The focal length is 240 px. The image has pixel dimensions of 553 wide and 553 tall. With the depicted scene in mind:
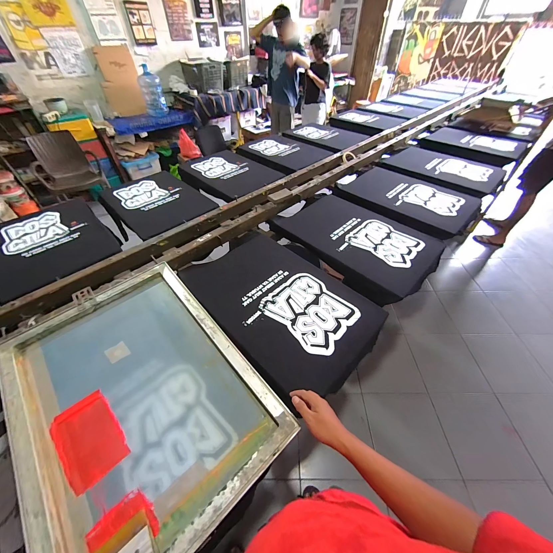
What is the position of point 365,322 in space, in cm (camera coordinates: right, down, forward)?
(27.0, 14.1, 71.9)

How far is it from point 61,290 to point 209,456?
0.736 meters

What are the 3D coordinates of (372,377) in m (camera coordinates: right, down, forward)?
(0.665, 0.700, 1.638)

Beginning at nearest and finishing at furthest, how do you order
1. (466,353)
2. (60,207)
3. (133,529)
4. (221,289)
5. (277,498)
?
1. (133,529)
2. (221,289)
3. (277,498)
4. (60,207)
5. (466,353)

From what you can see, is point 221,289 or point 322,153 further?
point 322,153

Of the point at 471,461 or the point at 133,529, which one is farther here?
the point at 471,461

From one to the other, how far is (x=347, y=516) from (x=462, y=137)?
237.2 cm

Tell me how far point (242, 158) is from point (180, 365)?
1.427 meters

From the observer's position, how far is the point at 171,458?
1.631 feet

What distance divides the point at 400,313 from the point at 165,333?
178.2 cm

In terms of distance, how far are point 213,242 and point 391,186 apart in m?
1.002

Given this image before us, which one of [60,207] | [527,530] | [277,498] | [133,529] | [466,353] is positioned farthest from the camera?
[466,353]

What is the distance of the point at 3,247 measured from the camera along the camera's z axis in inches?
38.50

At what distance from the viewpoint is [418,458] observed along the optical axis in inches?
45.91

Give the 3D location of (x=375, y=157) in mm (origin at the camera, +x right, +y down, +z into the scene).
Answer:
(663, -792, 1578)

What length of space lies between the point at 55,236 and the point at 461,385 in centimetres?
239.6

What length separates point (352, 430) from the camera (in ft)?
4.308

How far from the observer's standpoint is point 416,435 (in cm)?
121.8

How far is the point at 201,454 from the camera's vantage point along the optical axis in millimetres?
495

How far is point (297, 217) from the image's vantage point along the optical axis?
1157 millimetres

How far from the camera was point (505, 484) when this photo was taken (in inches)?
46.14

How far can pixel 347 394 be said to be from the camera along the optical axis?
140.8 cm

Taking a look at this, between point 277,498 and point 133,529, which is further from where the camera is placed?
point 277,498
